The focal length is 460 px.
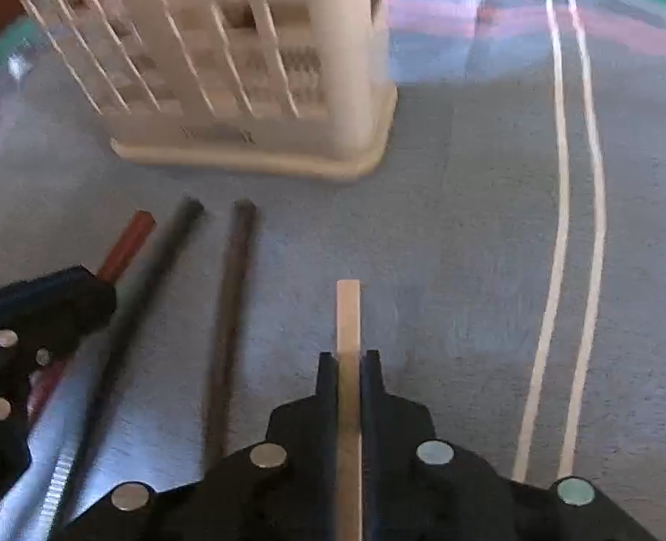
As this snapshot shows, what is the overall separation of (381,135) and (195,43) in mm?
82

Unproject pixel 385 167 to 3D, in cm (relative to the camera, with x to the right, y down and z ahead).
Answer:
(2.1, -4.0, 17.5)

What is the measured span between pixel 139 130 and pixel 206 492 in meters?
0.17

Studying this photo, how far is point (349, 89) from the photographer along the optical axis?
145 millimetres

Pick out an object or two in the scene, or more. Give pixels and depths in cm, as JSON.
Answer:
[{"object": "pale wooden chopstick", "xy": [348, 318], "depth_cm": 13.4}, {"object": "dark brown chopstick", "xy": [229, 303], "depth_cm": 15.6}, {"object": "black chopstick", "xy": [151, 273], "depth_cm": 16.6}]

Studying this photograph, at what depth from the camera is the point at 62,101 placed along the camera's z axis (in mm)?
209

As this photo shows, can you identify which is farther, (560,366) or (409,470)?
(560,366)

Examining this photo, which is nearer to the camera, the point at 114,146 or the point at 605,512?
the point at 605,512

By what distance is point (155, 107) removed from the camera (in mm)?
174

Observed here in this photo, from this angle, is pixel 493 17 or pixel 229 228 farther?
pixel 493 17

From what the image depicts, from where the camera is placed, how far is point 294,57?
0.14 meters

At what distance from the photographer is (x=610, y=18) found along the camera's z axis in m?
0.19

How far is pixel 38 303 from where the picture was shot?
0.12 meters

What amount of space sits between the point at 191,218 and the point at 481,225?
0.11m

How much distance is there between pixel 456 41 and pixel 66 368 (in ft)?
0.76

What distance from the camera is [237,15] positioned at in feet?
0.41

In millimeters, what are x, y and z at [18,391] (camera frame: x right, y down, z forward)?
(-79, 31, 91)

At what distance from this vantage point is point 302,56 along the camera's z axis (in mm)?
135
